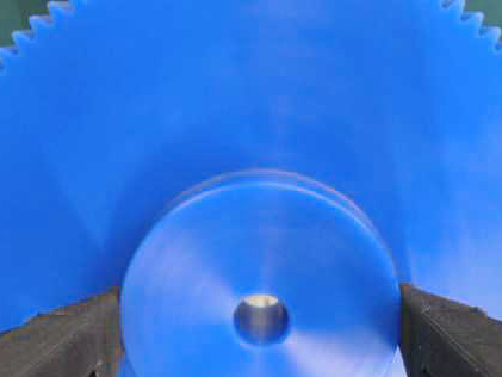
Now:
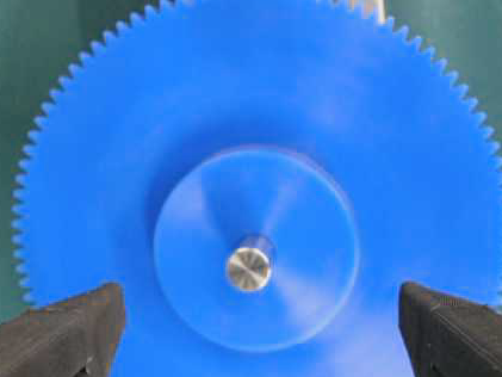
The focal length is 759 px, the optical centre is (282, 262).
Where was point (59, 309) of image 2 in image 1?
on the gripper
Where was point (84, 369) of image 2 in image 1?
on the gripper
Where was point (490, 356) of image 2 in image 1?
on the gripper
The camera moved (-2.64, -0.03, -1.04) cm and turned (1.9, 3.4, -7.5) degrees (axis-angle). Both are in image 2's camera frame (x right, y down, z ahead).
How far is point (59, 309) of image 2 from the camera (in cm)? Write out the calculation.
In image 1: it moves with the camera, so can't triangulate
Depth by eye ≈ 14.1 cm
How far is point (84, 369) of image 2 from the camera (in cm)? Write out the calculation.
In image 1: it moves with the camera, so can't triangulate
Depth by eye ≈ 14.3 cm
